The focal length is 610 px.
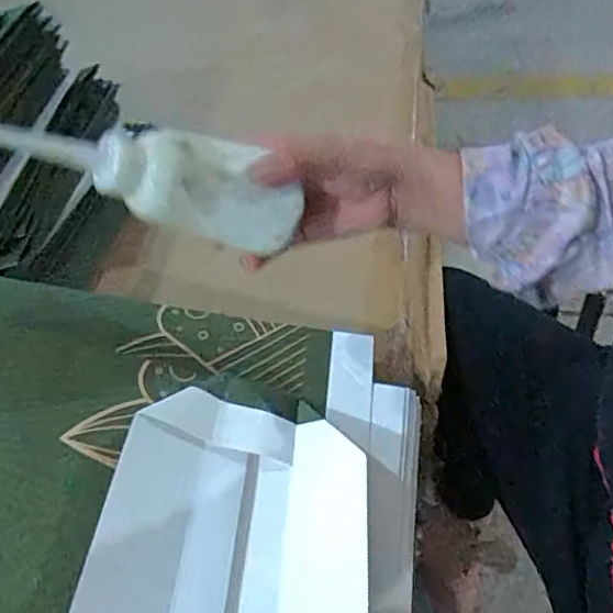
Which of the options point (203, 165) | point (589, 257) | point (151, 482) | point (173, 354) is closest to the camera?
point (203, 165)

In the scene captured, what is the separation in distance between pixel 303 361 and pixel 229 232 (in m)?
0.15

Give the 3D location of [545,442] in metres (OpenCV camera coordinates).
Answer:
(0.190, 0.108, 0.486)

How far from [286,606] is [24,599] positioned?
0.468 ft

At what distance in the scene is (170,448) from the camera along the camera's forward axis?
0.38 metres

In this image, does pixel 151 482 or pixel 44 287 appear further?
pixel 44 287

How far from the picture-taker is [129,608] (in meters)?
0.33

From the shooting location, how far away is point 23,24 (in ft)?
2.00

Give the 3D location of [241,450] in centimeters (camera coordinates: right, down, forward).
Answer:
(-4.3, 9.5, 40.3)

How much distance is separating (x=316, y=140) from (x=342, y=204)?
45 millimetres

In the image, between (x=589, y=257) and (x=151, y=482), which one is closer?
(x=151, y=482)

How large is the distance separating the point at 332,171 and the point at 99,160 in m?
0.13

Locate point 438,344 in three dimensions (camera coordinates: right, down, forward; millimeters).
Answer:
(117, 33, 540)

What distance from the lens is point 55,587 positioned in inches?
13.11

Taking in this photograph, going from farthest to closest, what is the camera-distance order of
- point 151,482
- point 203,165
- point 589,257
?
point 589,257, point 151,482, point 203,165

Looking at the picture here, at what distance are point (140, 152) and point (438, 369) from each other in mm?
325

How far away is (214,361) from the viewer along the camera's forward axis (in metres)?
0.46

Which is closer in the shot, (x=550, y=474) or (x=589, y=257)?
(x=589, y=257)

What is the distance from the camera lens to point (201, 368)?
45.3 cm

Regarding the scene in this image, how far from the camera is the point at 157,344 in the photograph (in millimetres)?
459

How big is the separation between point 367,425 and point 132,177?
0.24 metres

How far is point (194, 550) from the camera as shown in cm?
36.1

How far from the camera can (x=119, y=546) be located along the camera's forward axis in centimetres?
33.4
